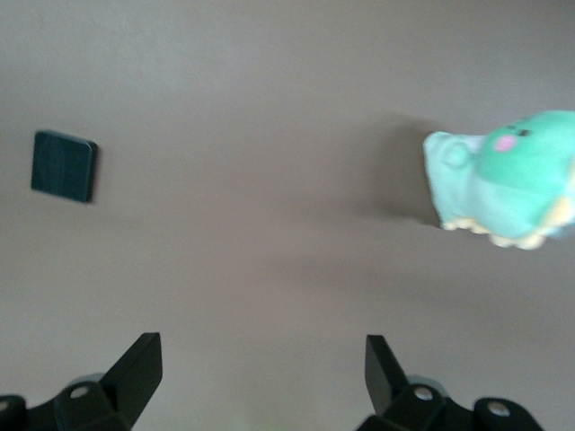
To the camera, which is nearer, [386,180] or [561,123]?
[561,123]

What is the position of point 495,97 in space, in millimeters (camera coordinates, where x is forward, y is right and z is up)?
(452, 270, 157)

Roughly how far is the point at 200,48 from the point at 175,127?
0.102 metres

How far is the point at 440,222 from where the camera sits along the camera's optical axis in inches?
19.54

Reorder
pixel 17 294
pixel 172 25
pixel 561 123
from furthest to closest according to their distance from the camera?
pixel 17 294 > pixel 172 25 > pixel 561 123

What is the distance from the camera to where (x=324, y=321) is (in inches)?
21.05

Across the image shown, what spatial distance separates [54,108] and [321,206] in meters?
0.373

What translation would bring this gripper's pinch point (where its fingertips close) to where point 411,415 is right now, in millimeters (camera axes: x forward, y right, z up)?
(-69, 44, 5)

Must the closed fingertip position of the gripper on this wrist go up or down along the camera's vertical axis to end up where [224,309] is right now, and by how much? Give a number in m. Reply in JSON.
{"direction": "down", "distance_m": 0.080}

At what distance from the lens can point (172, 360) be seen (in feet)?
1.796

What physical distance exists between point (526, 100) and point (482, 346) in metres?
0.375

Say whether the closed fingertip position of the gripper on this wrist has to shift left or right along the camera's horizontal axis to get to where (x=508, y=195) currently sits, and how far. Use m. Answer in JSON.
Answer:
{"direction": "right", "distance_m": 0.217}

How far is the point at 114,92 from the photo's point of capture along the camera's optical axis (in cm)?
44.2

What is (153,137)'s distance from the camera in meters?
0.458

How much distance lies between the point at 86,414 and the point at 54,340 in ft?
1.816

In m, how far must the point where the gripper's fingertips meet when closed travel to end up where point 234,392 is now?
0.469

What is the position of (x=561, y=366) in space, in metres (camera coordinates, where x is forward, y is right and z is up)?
(0.565, 0.445, -0.246)

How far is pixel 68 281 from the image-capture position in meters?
0.509

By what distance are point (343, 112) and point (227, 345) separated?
0.387 m

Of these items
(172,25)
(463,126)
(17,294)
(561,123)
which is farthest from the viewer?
(17,294)

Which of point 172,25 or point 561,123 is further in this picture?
point 172,25

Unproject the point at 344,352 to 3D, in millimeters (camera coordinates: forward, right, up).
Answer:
(550, 87, -215)

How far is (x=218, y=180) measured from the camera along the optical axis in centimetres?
47.4

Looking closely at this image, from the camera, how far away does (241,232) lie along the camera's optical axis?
49.4 cm

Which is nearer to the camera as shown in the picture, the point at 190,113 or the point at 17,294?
the point at 190,113

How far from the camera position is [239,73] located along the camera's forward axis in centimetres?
43.9

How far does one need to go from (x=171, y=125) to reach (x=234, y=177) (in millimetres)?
106
